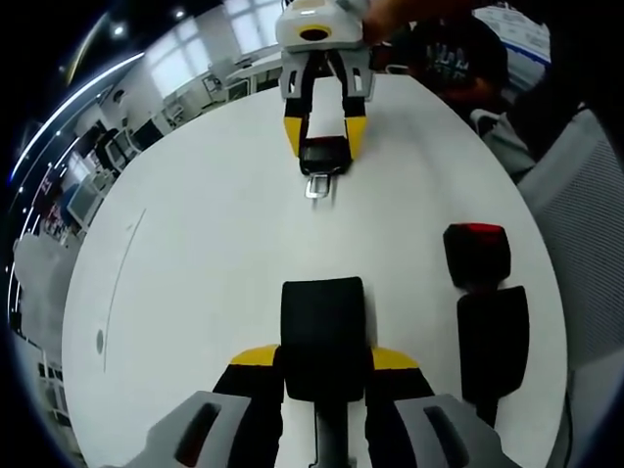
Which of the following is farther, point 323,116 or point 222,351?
point 323,116

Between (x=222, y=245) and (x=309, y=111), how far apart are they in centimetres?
16.6

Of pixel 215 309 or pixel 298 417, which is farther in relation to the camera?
pixel 215 309

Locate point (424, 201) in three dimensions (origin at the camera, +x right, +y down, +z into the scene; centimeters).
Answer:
(10.1, -3.1, 16.6)

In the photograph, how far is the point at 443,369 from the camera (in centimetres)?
9.3

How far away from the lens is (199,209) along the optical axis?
229mm

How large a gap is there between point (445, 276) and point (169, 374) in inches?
9.88

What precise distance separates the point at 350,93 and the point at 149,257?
11.86 inches

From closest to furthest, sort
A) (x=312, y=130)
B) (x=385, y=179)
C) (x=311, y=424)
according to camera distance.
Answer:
(x=311, y=424)
(x=385, y=179)
(x=312, y=130)

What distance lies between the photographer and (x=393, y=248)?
149mm

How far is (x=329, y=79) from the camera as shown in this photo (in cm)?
42.8

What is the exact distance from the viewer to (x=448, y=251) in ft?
0.408

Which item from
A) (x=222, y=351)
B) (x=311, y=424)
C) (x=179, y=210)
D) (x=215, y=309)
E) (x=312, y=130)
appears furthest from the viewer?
(x=312, y=130)

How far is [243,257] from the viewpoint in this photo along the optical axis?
0.175 meters

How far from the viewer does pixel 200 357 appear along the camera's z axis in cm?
13.1

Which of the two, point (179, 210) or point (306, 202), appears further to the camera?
point (179, 210)

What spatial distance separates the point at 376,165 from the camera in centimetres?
20.2

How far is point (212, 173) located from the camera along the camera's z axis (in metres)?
0.267

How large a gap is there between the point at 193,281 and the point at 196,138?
38.2cm

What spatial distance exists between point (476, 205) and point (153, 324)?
1.144 ft

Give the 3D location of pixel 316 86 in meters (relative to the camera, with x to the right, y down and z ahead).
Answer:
(0.007, -0.354, 0.406)

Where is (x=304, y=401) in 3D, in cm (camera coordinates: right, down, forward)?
(-0.7, 10.9, 10.3)

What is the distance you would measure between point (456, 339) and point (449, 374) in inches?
0.99
